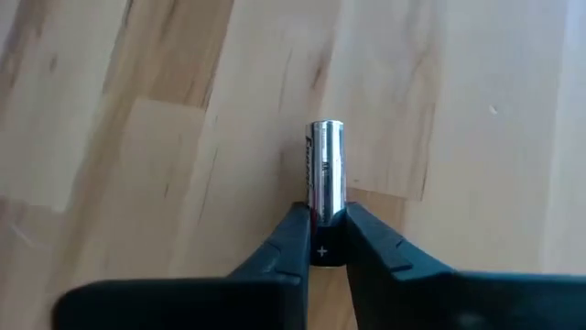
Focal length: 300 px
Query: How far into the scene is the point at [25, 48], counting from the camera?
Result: 102 millimeters.
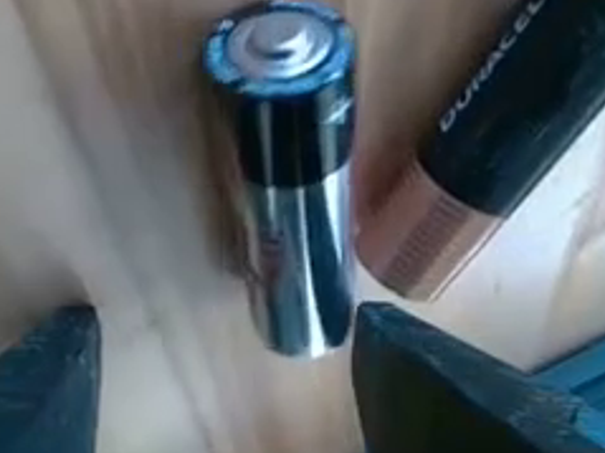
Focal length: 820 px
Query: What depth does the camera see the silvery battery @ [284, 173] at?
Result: 88 millimeters.
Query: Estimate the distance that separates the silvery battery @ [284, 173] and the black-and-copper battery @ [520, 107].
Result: 32 millimeters.
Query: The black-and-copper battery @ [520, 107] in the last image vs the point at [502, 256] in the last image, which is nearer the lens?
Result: The black-and-copper battery @ [520, 107] in the last image.
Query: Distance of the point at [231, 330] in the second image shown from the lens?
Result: 123 millimeters.
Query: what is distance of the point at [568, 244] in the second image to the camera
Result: 159 millimeters.
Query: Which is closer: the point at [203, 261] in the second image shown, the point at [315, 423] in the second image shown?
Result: The point at [203, 261] in the second image shown.
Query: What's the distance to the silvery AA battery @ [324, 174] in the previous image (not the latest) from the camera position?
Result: 90 millimeters.
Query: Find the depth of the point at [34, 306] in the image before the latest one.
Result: 96 millimeters.
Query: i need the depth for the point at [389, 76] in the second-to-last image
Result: 99 millimeters.
